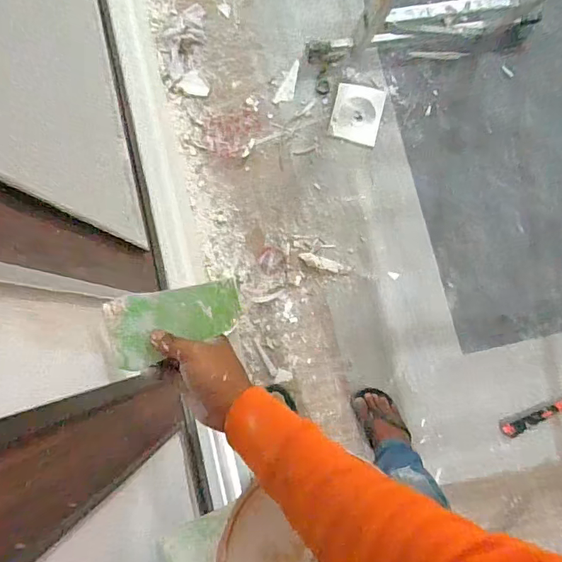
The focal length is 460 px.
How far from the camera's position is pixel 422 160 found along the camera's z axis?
1.30 meters

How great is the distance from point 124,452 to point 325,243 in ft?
2.76

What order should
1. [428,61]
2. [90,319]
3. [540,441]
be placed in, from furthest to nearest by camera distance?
1. [428,61]
2. [540,441]
3. [90,319]

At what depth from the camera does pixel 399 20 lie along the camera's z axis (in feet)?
3.41

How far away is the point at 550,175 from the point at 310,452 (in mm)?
1229

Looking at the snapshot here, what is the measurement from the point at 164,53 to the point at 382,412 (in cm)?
115.5

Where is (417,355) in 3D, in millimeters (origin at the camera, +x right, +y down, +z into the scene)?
(373, 203, 1258)

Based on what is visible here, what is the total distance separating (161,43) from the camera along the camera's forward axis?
1.32 metres

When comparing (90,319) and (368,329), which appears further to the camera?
(368,329)

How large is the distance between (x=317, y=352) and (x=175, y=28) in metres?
1.00

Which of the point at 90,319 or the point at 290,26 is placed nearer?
the point at 90,319

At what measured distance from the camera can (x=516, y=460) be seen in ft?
3.83

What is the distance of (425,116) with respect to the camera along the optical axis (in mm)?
1305

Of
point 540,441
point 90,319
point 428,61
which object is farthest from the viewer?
point 428,61

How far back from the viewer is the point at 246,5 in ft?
4.36

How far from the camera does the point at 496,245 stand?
1.25 m

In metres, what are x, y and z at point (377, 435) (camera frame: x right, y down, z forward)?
(0.243, 0.387, 1.156)

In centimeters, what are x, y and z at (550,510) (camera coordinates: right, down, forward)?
(65.9, 56.1, 112.3)

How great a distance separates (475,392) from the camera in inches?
47.63

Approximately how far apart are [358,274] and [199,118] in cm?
63.3

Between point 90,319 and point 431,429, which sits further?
point 431,429

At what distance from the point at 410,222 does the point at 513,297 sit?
337 mm

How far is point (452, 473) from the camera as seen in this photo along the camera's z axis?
3.867ft
